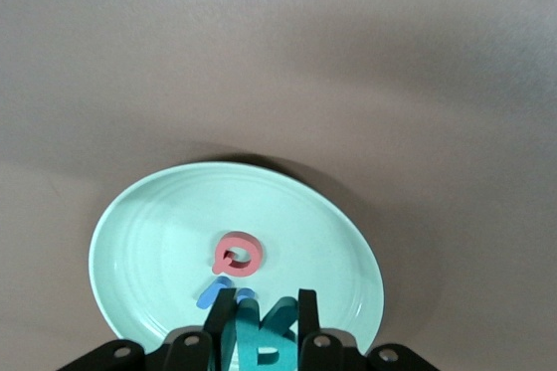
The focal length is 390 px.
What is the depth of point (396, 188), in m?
0.243
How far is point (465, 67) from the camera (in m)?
0.210
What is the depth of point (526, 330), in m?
0.279
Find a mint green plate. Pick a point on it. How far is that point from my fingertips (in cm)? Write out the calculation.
Where the fingertips would meet: pixel (266, 323), depth ≈ 16.4 cm
Mint green plate: pixel (158, 235), depth ≈ 27.1 cm
Ahead = object depth − fingertip depth = 27.1 − 16.4 = 10.7 cm
Right of the fingertips ≈ -8.3 cm
Down from the fingertips ≈ -2.1 cm
Total distance = √(ahead² + right² + down²) = √(10.7² + (-8.3)² + (-2.1)²) = 13.7 cm
